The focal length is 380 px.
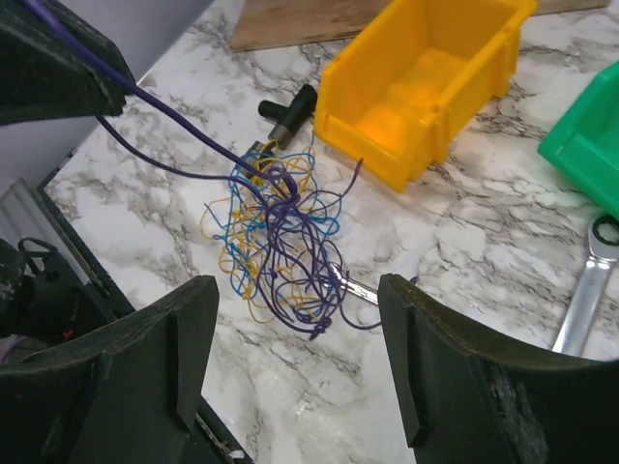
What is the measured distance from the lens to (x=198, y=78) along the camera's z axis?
0.543 metres

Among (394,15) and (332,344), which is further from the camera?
(394,15)

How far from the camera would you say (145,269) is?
0.439m

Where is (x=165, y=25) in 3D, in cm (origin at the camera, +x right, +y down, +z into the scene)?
(-24.5, -35.0, 63.0)

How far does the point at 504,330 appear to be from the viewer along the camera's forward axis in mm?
290

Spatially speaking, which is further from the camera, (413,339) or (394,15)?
(394,15)

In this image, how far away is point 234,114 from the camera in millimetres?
487

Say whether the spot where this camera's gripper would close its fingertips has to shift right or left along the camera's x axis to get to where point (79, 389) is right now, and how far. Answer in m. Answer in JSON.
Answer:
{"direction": "left", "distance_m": 0.032}

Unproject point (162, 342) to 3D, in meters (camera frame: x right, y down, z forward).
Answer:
(-0.038, 0.027, 0.095)

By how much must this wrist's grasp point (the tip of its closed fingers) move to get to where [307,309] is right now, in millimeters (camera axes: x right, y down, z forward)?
(1, 50, 202)

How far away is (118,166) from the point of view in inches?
20.81

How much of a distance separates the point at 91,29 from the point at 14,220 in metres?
0.612

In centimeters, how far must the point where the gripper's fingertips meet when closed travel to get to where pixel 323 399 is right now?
20.5

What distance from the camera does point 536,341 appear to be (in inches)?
11.02

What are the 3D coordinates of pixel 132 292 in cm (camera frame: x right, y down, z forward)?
(-20.6, 6.7, 43.2)

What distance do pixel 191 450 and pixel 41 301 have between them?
0.746 ft

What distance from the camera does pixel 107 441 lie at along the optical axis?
7.1cm

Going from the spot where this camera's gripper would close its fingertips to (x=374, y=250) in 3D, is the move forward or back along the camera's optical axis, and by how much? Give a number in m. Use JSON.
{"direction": "forward", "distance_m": 0.202}

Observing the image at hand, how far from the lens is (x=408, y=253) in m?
0.339

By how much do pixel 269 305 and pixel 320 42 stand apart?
1.122 feet

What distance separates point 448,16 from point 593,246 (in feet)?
0.817

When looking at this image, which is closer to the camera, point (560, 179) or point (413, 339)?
point (413, 339)

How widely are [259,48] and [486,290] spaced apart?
425 mm

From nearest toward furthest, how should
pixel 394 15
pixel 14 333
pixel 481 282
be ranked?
pixel 481 282, pixel 394 15, pixel 14 333

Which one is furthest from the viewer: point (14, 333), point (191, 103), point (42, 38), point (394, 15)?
point (191, 103)

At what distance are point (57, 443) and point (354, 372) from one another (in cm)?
27.9

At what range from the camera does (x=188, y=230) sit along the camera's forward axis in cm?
43.9
